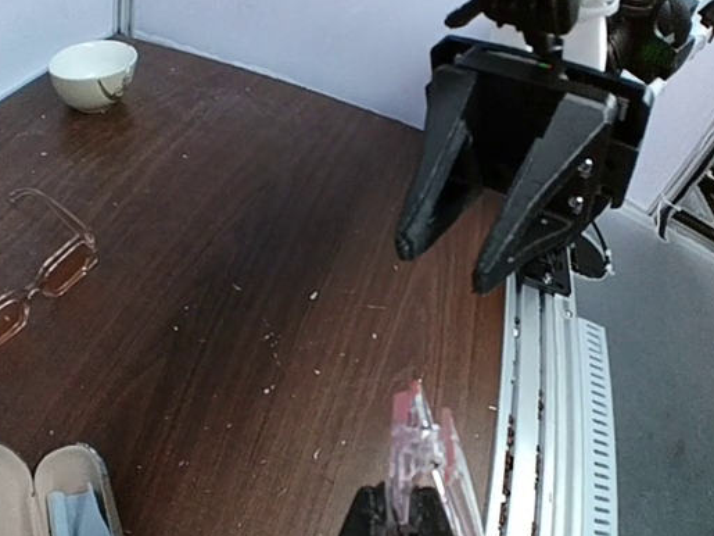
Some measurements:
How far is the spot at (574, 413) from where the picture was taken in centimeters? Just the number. 38.9
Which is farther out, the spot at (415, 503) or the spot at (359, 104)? spot at (359, 104)
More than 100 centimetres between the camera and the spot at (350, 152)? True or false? false
